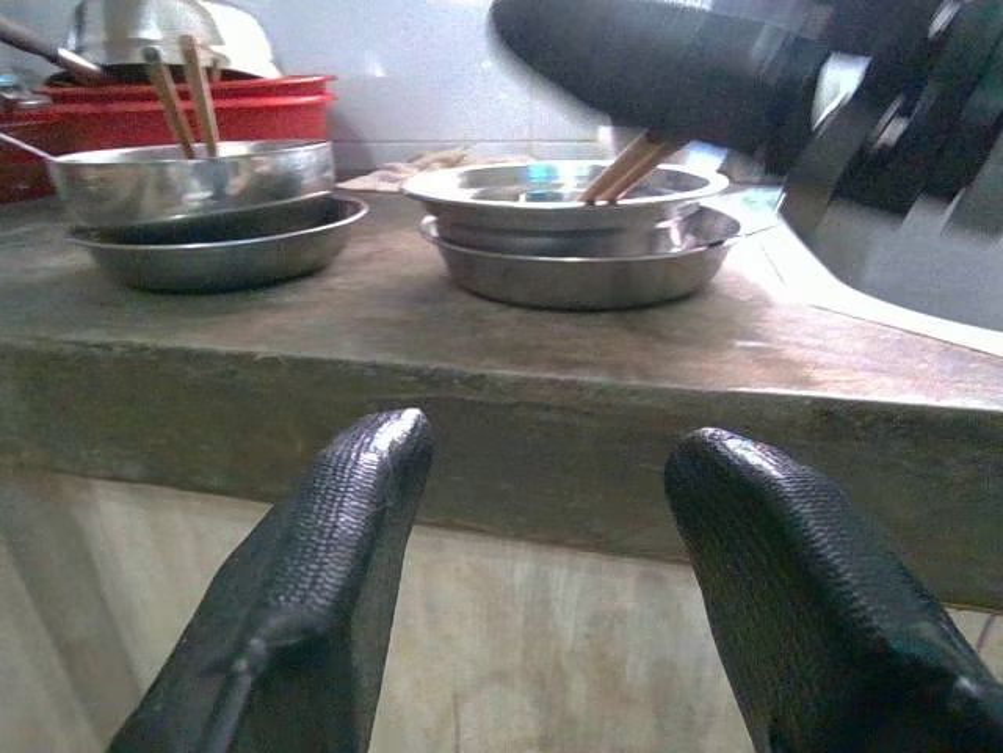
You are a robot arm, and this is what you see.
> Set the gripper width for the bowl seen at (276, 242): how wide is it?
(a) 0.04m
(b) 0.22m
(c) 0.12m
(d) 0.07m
(a) 0.04m
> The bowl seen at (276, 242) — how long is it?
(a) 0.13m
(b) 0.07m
(a) 0.13m
